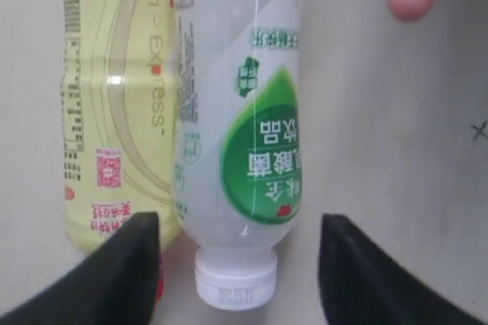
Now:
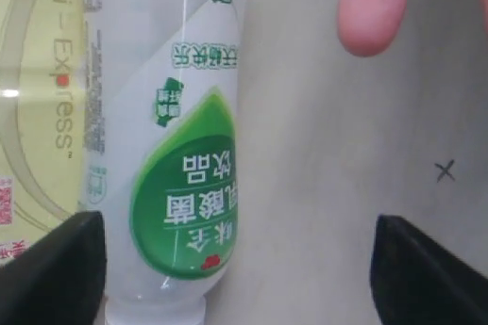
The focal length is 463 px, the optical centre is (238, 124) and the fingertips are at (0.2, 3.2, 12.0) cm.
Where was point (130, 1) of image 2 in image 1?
out of view
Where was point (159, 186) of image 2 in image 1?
[242, 145]
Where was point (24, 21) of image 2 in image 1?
[127, 21]
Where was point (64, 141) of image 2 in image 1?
[158, 120]
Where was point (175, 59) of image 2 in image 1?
[252, 42]
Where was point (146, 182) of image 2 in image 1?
[232, 142]
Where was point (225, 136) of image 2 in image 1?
[292, 106]
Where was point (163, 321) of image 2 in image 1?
[244, 264]
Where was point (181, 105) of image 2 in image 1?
[258, 80]
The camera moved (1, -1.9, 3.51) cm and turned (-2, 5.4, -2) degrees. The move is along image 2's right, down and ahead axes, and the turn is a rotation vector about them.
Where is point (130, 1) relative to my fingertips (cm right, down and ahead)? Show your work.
In image 1: out of view, so can't triangulate
Depth by eye ≈ 14.8 cm
Right of the camera = (x - centre x) * depth / focal length = (130 - 238) * 14.8 / 463 = -3.5 cm
Down from the camera = (y - centre y) * depth / focal length = (1 - 124) * 14.8 / 463 = -3.9 cm
Offset = (right, down, depth) - fingertips = (-3.5, -3.9, 14.8) - (0.2, 3.2, 12.0) = (-3.7, -7.1, 2.8) cm
Between the fingers? no
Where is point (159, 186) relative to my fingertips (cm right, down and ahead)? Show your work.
In image 1: (242, 145)
Lens distortion: small
Without the rotation = (242, 145) rotated by (2, -5.4, 2) degrees = (198, 128)
Shift in y = 128 - 186 = -58 px
Pixels from centre = 128 - 124 = 4 px
Depth = (focal length * move down - pixels from centre * move ahead) / shift = (463 * (-1.9) - 4 * 3.51) / (-58) = (-879.7 - 14.04) / (-58) = -893.74 / (-58) = 15.4 cm
Right of the camera = (x - centre x) * depth / focal length = (159 - 238) * 15.4 / 463 = -2.6 cm
Down from the camera = (y - centre y) * depth / focal length = (186 - 124) * 15.4 / 463 = 2.1 cm
Offset = (right, down, depth) - fingertips = (-2.6, 2.1, 15.4) - (0.2, 3.2, 12.0) = (-2.8, -1.1, 3.4) cm
Between the fingers? no
